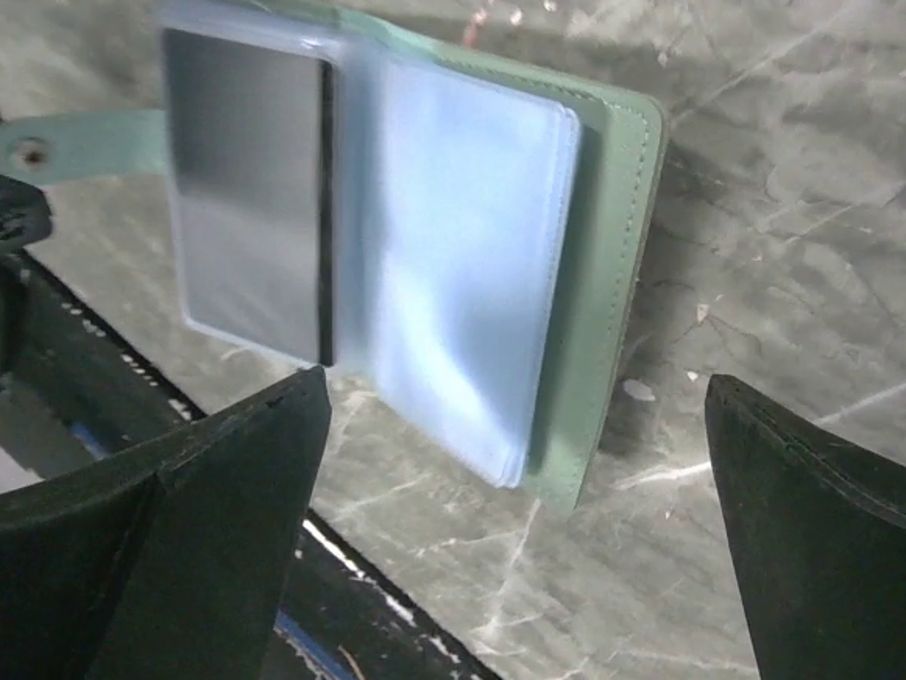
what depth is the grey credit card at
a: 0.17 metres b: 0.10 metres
a: 0.17 metres
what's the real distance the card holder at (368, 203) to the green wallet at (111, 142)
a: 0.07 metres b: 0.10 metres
b: 0.10 metres
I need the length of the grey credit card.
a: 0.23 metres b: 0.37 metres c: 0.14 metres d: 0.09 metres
d: 0.09 metres
